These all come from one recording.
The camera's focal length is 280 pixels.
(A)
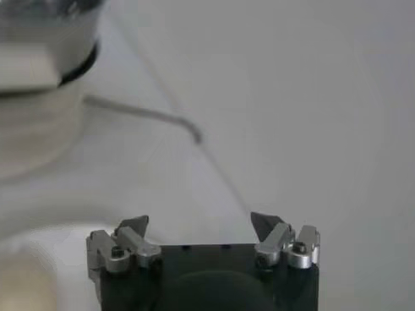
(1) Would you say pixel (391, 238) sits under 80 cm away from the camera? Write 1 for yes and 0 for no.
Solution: 1
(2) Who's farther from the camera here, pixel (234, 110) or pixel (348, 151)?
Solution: Pixel (234, 110), I'd say.
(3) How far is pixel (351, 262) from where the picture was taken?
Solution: About 36.8 cm.
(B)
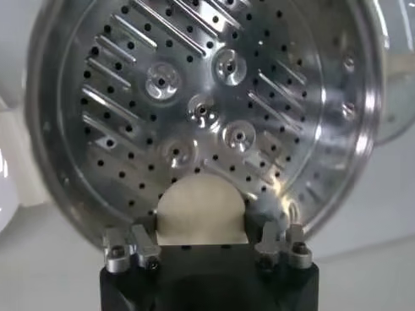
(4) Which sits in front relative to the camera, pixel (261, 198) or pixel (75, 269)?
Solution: Pixel (261, 198), by the look of it.
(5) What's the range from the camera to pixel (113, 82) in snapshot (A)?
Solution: 58.3 cm from the camera.
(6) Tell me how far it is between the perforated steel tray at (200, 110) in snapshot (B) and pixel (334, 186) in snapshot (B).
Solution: Roughly 15.6 cm in a straight line.
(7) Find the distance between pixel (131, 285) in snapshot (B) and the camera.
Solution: I'd estimate 13.0 cm.
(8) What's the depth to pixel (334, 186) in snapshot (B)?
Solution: Around 28.5 cm.
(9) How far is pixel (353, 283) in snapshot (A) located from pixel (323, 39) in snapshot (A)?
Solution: It comes to 31.6 cm.
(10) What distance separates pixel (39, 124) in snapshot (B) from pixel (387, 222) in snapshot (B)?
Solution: Just about 66.5 cm.
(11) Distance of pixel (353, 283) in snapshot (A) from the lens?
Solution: About 37.2 cm from the camera.
